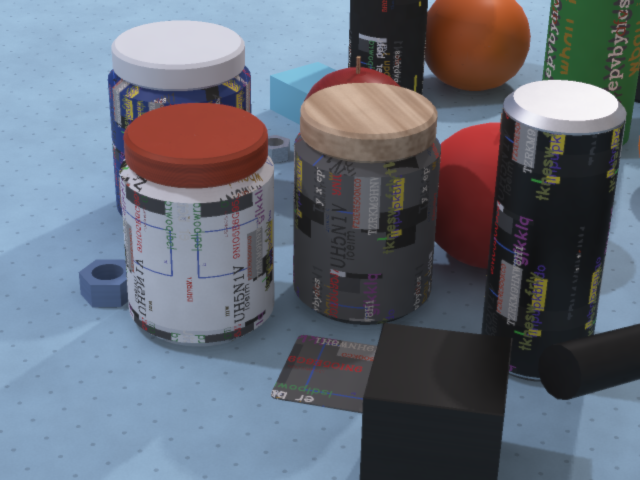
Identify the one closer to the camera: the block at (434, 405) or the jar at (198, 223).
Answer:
block
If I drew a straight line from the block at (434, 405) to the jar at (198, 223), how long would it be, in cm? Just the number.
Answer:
15.1
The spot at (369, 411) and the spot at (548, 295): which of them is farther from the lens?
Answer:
spot at (548, 295)
